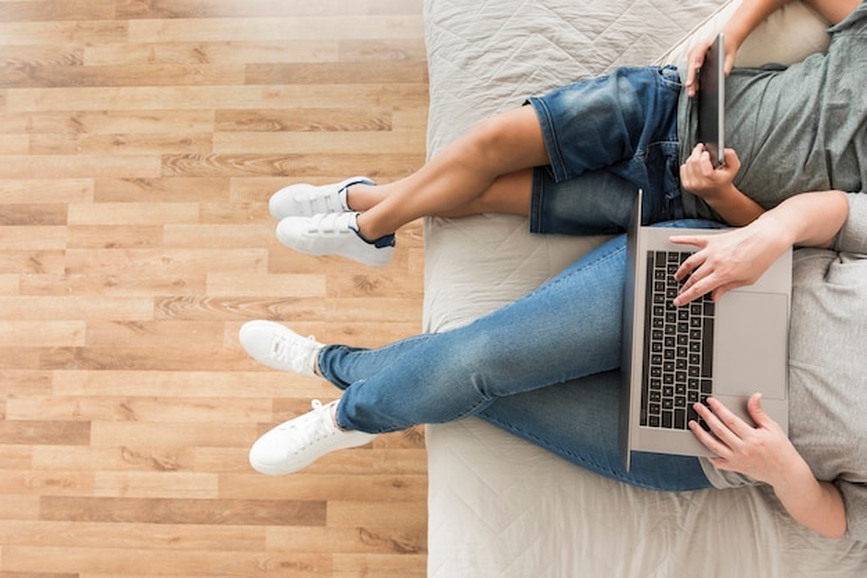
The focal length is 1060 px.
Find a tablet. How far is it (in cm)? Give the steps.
Position in the image: (712, 101)
Endpoints: (713, 165), (720, 33)
Apparent size = sqrt((720 - 713)^2 + (165 - 33)^2) = 132 px
Real size ≈ 20.7 cm
Distance = focal length * real size / apparent size = 1060 * 20.7 / 132 = 166.2 cm
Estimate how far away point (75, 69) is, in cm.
239.1
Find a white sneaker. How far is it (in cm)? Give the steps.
Position in the image: (302, 442)
Endpoints: (249, 460), (374, 434)
Apparent size = sqrt((374 - 249)^2 + (460 - 434)^2) = 128 px
Real size ≈ 24.3 cm
Distance = focal length * real size / apparent size = 1060 * 24.3 / 128 = 201.2 cm
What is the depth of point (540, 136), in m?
1.780
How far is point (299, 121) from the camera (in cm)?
232.5
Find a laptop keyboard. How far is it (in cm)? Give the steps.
Position in the image: (675, 347)
Endpoints: (672, 251), (676, 428)
Apparent size = sqrt((676 - 672)^2 + (428 - 251)^2) = 177 px
Real size ≈ 28.2 cm
Distance = focal length * real size / apparent size = 1060 * 28.2 / 177 = 168.9 cm
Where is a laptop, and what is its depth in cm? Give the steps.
Position in the image: (694, 344)
Endpoints: (683, 452), (708, 230)
Apparent size = sqrt((708 - 683)^2 + (452 - 230)^2) = 223 px
Real size ≈ 35.3 cm
Distance = focal length * real size / apparent size = 1060 * 35.3 / 223 = 167.8 cm
